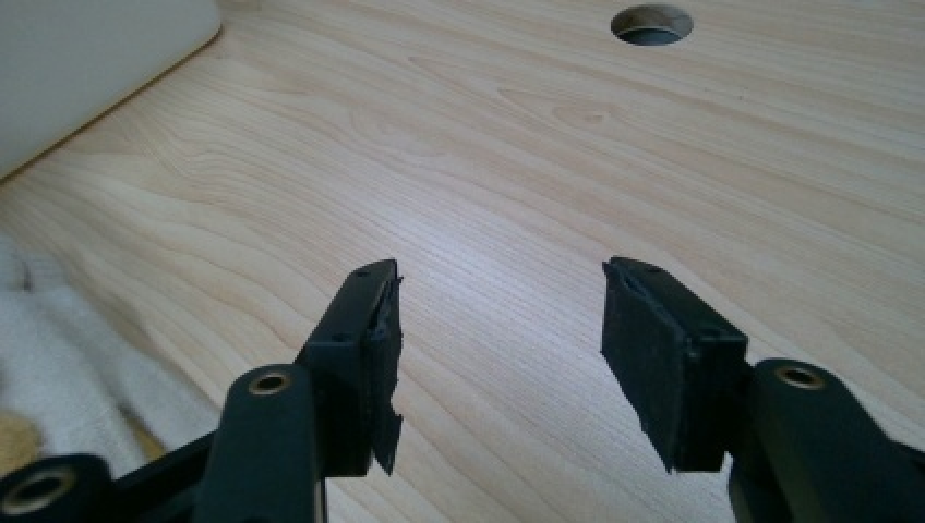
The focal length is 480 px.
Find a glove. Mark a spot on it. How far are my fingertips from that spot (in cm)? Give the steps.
Where the fingertips would meet: at (498, 297), depth ~ 11.2 cm
Glove: at (55, 360), depth ~ 17.6 cm
Forward = object depth - fingertip depth = 17.6 - 11.2 = 6.4 cm
Right of the fingertips ~ -16.1 cm
Down from the fingertips ~ 2.8 cm
Total distance = sqrt(forward**2 + right**2 + down**2) = sqrt(6.4**2 + (-16.1)**2 + 2.8**2) = 17.6 cm
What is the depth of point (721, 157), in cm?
23.4
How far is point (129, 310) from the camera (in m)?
0.23
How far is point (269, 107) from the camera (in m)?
0.31
